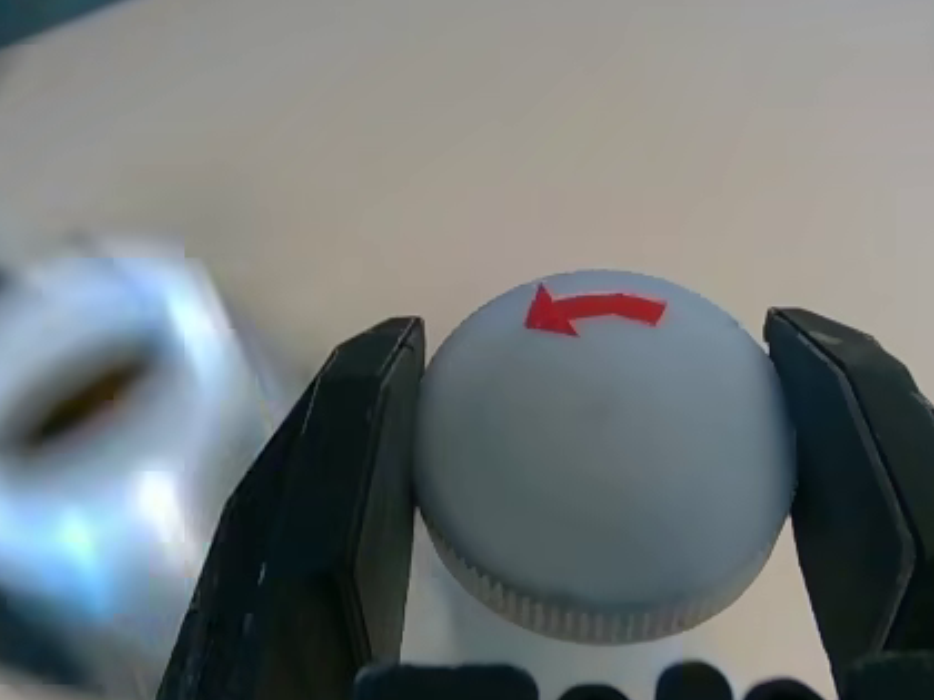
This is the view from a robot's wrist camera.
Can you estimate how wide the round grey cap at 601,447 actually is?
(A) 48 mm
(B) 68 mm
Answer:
A
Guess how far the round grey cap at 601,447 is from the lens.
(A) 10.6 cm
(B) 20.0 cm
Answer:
A
